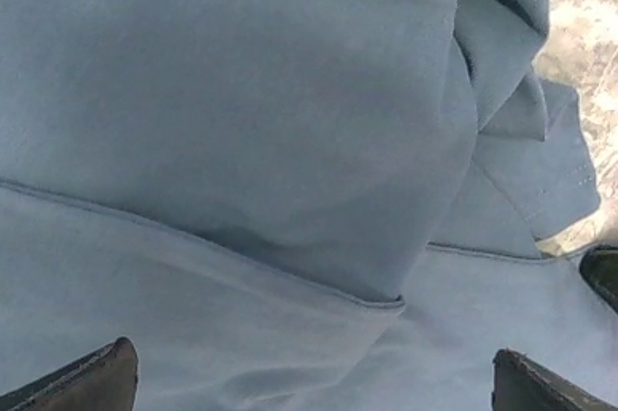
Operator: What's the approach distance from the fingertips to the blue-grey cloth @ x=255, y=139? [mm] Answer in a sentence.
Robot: I'd say 50 mm.
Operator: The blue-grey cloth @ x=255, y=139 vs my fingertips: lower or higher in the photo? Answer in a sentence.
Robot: The blue-grey cloth @ x=255, y=139 is higher in the photo.
